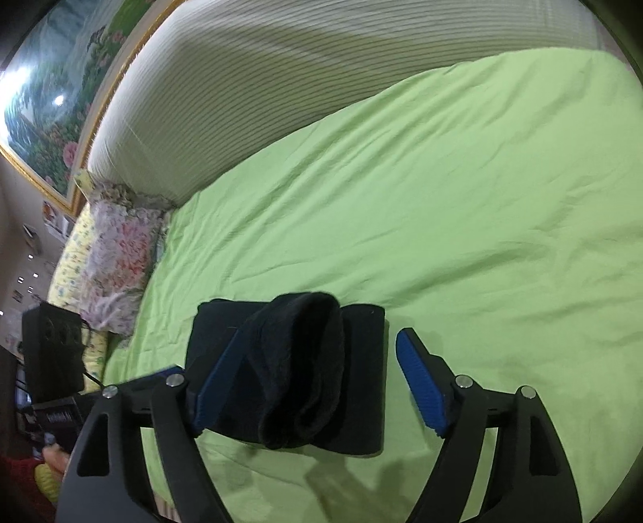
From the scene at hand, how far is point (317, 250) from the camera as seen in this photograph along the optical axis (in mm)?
295

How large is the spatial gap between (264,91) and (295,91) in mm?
54

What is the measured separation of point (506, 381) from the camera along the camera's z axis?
0.428ft

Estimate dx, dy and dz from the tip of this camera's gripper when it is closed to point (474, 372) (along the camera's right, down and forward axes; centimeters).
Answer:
(11.6, 4.5, 2.0)

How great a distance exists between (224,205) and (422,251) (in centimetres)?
37.3

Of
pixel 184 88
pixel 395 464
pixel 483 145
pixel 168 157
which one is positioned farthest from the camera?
pixel 168 157

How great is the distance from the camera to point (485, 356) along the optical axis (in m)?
0.149

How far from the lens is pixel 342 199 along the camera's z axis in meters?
0.303

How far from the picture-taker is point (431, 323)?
0.612 ft

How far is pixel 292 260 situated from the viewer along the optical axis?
312 millimetres

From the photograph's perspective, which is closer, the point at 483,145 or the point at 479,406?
the point at 479,406

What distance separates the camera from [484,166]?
0.687ft

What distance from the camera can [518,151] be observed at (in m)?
0.189

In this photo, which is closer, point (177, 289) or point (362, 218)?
point (362, 218)

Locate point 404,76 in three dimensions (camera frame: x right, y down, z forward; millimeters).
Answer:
(137, -310, 302)

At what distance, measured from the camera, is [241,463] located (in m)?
0.213

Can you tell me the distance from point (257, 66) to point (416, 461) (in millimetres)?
541

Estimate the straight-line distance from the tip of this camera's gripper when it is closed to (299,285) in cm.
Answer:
16.3

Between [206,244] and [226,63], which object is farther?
[206,244]

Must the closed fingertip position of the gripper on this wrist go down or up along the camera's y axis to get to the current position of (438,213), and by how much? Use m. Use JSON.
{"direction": "up", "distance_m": 0.088}

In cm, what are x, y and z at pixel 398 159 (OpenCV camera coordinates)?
(9.5, -13.1, 27.7)

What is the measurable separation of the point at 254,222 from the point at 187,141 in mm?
253

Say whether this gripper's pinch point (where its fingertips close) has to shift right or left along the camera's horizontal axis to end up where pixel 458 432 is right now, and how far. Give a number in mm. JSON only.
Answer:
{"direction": "right", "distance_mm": 39}

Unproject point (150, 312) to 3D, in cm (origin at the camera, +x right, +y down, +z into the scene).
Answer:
(-40.2, 11.0, 47.9)

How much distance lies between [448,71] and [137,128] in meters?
0.605

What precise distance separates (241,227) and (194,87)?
27.6cm

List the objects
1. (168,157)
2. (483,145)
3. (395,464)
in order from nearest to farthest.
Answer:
(395,464)
(483,145)
(168,157)
